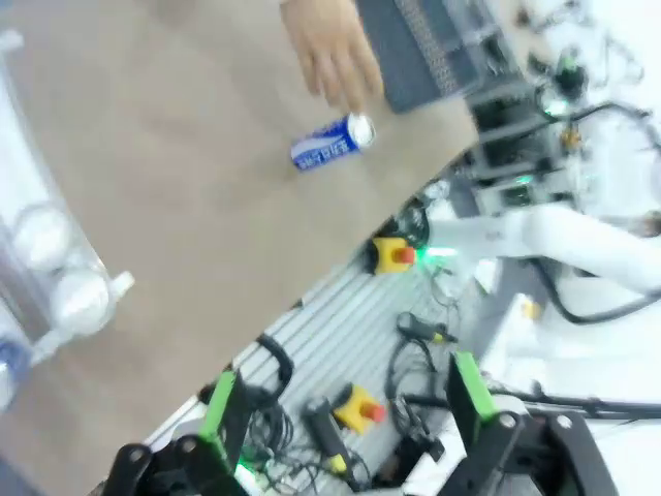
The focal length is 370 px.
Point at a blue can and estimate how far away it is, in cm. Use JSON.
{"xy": [333, 144], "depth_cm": 49.2}
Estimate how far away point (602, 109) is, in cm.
67.3
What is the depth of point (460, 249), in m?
0.900
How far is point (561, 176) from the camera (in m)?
2.484
